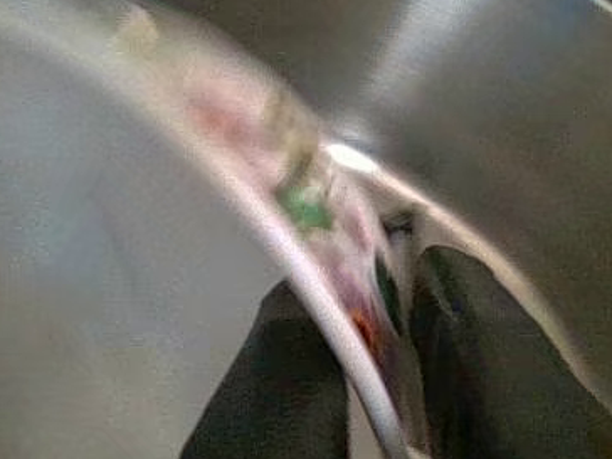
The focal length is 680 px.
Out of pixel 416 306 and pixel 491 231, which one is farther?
pixel 491 231

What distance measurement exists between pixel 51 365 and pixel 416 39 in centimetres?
31.4

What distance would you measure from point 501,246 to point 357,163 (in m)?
0.10

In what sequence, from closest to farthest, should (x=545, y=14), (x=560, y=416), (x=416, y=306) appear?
1. (x=560, y=416)
2. (x=416, y=306)
3. (x=545, y=14)

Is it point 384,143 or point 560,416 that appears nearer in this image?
point 560,416

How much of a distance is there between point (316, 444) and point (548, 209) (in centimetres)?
37.5

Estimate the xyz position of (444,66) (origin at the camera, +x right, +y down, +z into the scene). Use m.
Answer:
(0.081, -0.095, 0.398)

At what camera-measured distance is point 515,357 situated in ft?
0.22

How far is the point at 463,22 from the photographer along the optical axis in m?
0.39

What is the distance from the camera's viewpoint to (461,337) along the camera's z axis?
7.1 cm

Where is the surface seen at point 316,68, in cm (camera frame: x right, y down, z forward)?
(0.6, -9.5, 40.2)

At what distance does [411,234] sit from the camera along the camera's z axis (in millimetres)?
428

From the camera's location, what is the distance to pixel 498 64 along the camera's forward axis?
392mm

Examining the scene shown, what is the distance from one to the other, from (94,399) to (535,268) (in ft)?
1.11

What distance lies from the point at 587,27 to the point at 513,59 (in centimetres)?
4.2

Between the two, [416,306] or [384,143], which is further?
[384,143]

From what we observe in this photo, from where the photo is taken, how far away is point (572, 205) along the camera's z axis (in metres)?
0.40

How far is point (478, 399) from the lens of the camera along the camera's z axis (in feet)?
0.21

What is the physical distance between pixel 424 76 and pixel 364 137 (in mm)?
54

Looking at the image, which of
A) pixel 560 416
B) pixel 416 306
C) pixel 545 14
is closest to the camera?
pixel 560 416

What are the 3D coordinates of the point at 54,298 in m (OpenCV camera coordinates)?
(-0.047, 0.013, 0.128)

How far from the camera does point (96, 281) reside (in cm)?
12.4

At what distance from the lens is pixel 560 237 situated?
40.4 centimetres
